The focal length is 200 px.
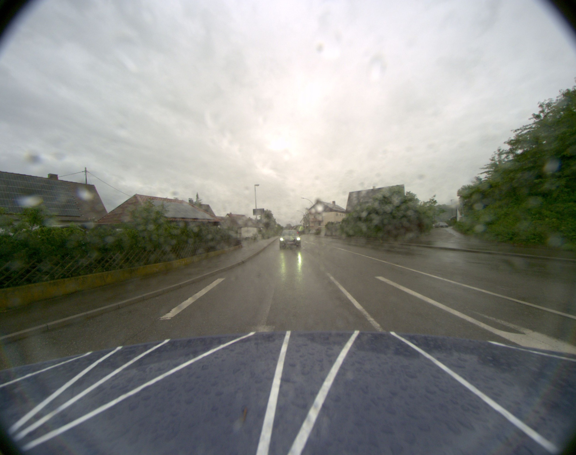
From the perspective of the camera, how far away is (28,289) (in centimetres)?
468

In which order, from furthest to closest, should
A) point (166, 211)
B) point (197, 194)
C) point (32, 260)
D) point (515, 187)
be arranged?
point (197, 194)
point (515, 187)
point (166, 211)
point (32, 260)

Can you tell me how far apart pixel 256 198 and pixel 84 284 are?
2354cm

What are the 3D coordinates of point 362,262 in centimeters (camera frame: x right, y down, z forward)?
(342, 153, 943)

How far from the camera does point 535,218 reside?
1154 centimetres

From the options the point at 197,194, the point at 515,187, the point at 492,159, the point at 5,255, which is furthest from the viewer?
the point at 197,194

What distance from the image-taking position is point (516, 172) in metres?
14.4

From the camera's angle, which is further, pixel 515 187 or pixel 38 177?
pixel 38 177

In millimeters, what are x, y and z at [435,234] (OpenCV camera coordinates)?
(15147, 499, 20979)

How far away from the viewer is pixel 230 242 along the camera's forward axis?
1441 cm

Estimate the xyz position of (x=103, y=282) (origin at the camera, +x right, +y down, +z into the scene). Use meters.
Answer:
(-5.44, 1.54, 5.91)

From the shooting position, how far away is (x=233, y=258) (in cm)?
1148

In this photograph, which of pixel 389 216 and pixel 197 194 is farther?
pixel 197 194

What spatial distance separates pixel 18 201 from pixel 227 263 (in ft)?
79.9

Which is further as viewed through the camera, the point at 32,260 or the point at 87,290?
the point at 87,290

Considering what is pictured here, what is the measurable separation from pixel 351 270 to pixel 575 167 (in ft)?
41.7

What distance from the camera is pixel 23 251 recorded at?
4.66m

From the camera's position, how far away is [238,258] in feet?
37.7

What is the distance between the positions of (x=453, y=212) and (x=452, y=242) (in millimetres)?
35634

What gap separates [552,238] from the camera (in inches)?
382

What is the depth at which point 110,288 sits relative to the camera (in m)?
6.06

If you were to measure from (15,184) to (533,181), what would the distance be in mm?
42362

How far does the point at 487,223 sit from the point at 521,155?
16.4 feet
